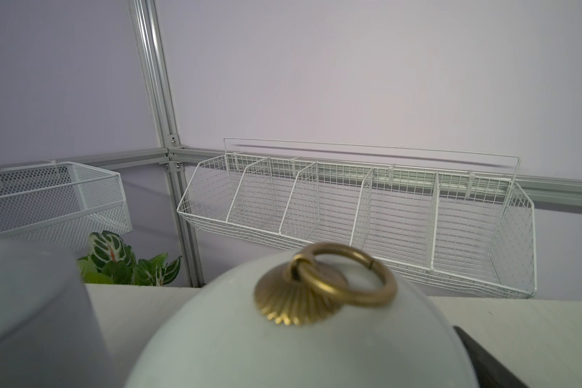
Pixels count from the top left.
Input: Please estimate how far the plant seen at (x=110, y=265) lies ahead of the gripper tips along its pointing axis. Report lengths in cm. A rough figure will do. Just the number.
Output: 20
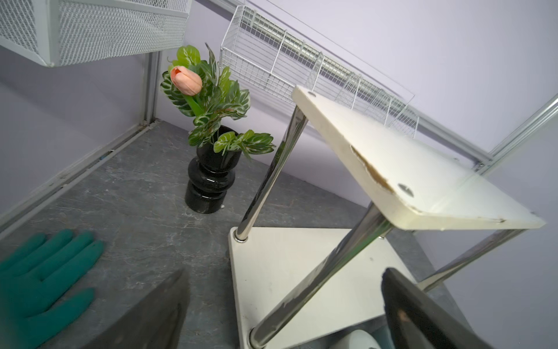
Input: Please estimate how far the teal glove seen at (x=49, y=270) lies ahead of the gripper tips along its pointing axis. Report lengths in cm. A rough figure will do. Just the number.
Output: 12
